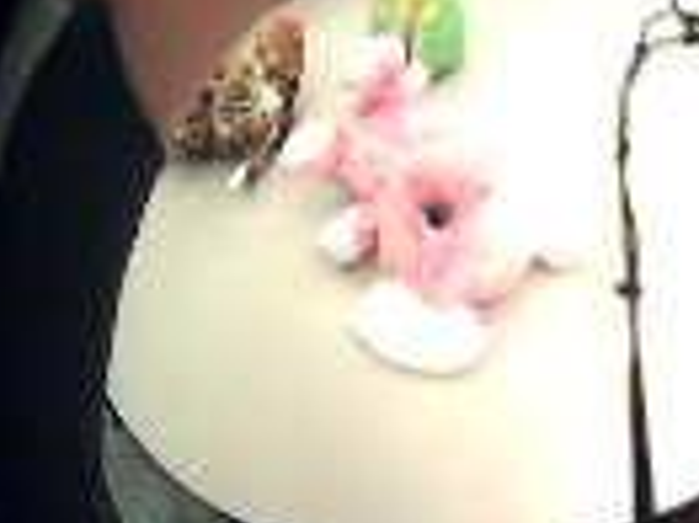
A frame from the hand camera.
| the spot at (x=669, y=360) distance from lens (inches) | 8 |
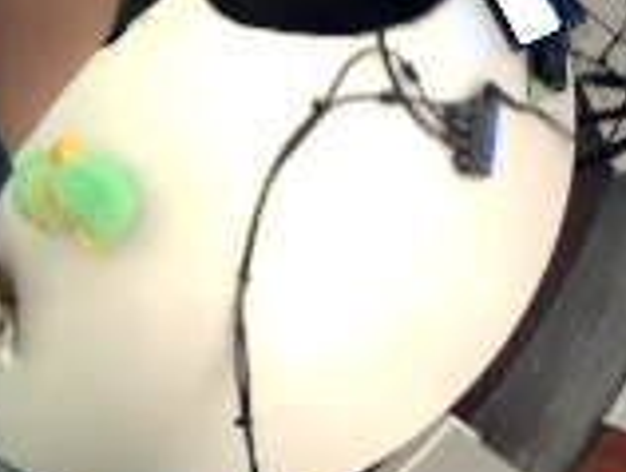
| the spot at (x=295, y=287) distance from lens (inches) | 11 |
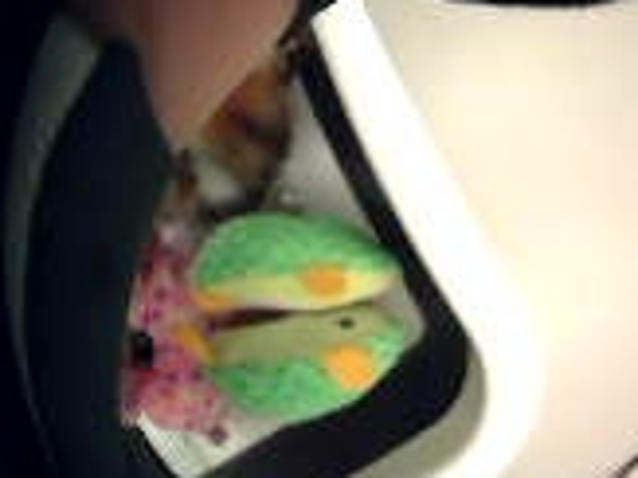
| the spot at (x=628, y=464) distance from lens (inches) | 7 |
